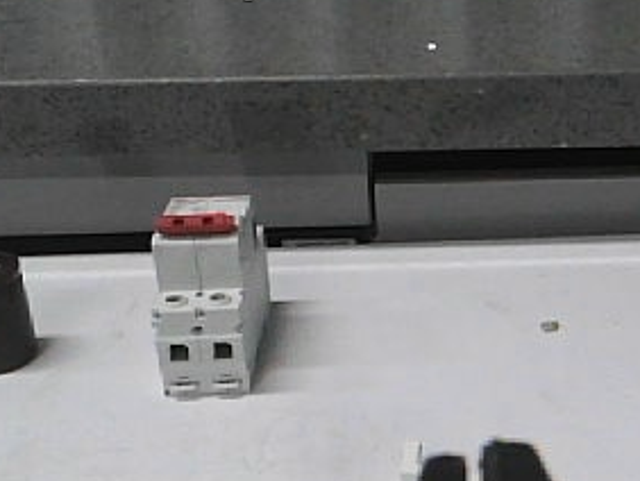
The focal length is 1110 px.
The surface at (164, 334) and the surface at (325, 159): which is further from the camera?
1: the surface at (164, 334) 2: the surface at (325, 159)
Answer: 2: the surface at (325, 159)
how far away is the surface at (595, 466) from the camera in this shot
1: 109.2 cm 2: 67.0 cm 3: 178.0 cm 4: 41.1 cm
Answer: 4: 41.1 cm
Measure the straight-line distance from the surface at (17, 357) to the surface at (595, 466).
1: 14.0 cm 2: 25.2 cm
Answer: 2: 25.2 cm
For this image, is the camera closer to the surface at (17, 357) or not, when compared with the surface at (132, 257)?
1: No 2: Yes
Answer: 2: Yes
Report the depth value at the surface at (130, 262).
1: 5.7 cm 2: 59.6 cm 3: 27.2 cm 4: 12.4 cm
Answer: 2: 59.6 cm
